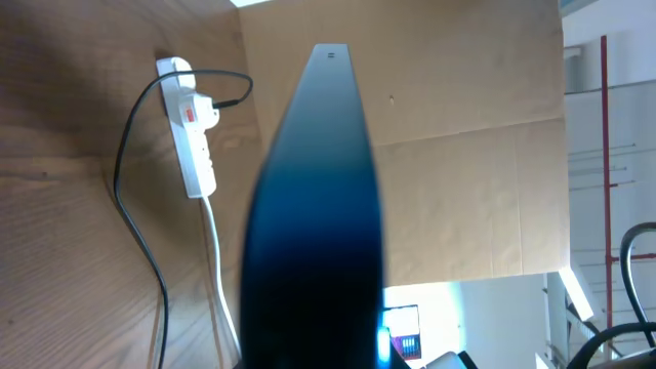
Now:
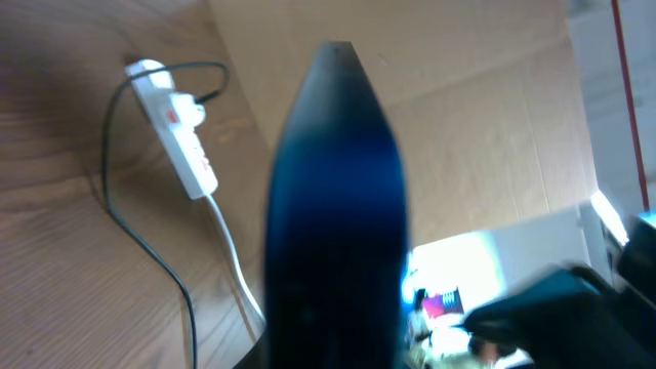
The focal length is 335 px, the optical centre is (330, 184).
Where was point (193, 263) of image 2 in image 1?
[177, 261]
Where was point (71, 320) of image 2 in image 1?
[56, 296]
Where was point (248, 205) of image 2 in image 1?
[238, 213]
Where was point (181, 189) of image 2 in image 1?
[182, 186]
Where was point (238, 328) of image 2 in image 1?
[206, 334]
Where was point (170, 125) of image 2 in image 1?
[186, 123]
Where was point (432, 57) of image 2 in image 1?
[438, 108]
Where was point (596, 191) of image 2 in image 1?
[567, 262]
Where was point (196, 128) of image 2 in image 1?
[206, 130]
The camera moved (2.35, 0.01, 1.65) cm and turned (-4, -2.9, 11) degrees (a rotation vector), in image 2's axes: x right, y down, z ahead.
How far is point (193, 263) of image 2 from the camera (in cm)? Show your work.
In image 1: (177, 261)
Lens distortion: small
Without the rotation = (177, 261) rotated by (4, 2.9, -11) degrees = (214, 261)
Disparity in x = 214 − 193 = 21 px
Pixels from centre = 214 − 330 = -116 px
Depth = (focal length × move right − pixels from centre × move ahead) ÷ disparity = (335 × 2.35 − (-116) × 1.65) ÷ 21 = (787.25 − (-191.4)) ÷ 21 = 978.65 ÷ 21 = 46.6 cm
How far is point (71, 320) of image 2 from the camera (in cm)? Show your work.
In image 1: (56, 296)
Lens distortion: small
Without the rotation = (56, 296) rotated by (4, 2.9, -11) degrees = (112, 312)
Disparity in x = 112 − 71 = 41 px
Pixels from centre = 112 − 330 = -218 px
Depth = (focal length × move right − pixels from centre × move ahead) ÷ disparity = (335 × 2.35 − (-218) × 1.65) ÷ 41 = (787.25 − (-359.7)) ÷ 41 = 1146.95 ÷ 41 = 28.0 cm
